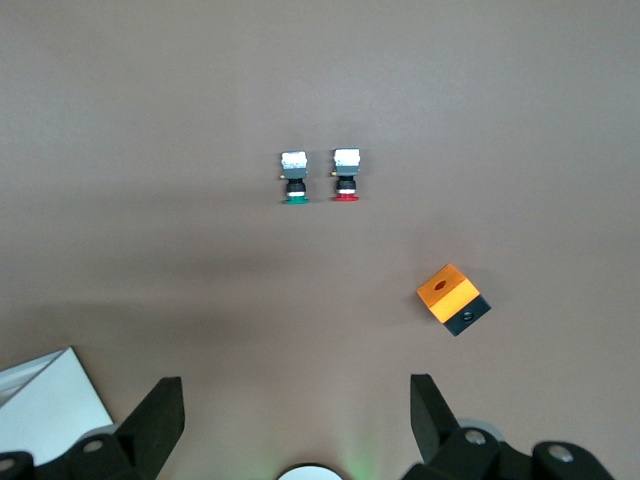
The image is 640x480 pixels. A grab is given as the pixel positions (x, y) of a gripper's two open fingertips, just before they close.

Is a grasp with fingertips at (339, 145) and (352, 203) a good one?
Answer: Yes

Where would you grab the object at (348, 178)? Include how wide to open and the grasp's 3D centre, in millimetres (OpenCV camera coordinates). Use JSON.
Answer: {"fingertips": [[328, 174], [362, 174]], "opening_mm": 51, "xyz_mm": [35, -101, 589]}

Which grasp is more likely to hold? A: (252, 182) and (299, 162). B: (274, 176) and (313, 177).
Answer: B

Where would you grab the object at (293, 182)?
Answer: [[276, 178], [312, 176]]

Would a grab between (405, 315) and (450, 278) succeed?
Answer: No

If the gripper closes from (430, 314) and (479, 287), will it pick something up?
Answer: Yes

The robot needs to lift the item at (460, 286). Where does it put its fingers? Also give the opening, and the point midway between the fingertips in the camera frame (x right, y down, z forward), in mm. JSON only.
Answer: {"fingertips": [[431, 319], [476, 282]], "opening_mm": 90, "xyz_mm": [205, 93, 603]}

